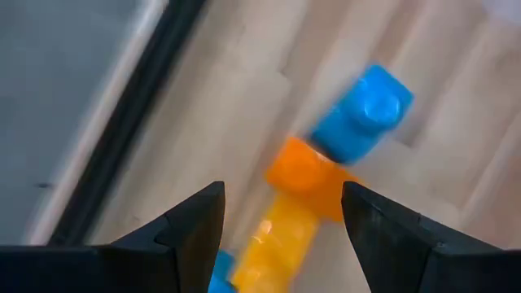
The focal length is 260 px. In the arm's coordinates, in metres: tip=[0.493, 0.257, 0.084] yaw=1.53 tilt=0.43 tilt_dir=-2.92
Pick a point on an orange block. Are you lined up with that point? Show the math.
Orange block: at (304, 175)
Where the gripper would land: (288, 186)
Offset right in the image ≈ 0.010 m
Offset up in the image ≈ 0.006 m
Image right, in the arm's axes = (cos(yaw), sin(yaw)) = (cos(1.53), sin(1.53)) = (0.041, 0.999)
Image up, in the arm's axes = (-sin(yaw), cos(yaw)) = (-0.999, 0.041)
Move = offset right × image right + offset up × image up = 0.010 × (0.041, 0.999) + 0.006 × (-0.999, 0.041) = (-0.006, 0.010) m
New position = tip + move = (0.493, 0.257) + (-0.006, 0.010) = (0.487, 0.267) m
Distance to move = √((-0.006)² + 0.010²) = 0.012 m
Lined up (within 0.02 m)? 0.012 < 0.02, so yes
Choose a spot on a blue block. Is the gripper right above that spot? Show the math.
Blue block: at (366, 114)
Where the gripper would land: (288, 186)
Offset right in the image ≈ 0.042 m
Offset up in the image ≈ 0.040 m
Image right, in the arm's axes = (cos(yaw), sin(yaw)) = (cos(1.53), sin(1.53)) = (0.041, 0.999)
Image up, in the arm's axes = (-sin(yaw), cos(yaw)) = (-0.999, 0.041)
Move = offset right × image right + offset up × image up = 0.042 × (0.041, 0.999) + 0.040 × (-0.999, 0.041) = (-0.038, 0.044) m
New position = tip + move = (0.493, 0.257) + (-0.038, 0.044) = (0.455, 0.301) m
Distance to move = √((-0.038)² + 0.044²) = 0.058 m
Lined up (within 0.02 m)? 0.058 ≥ 0.02, so no
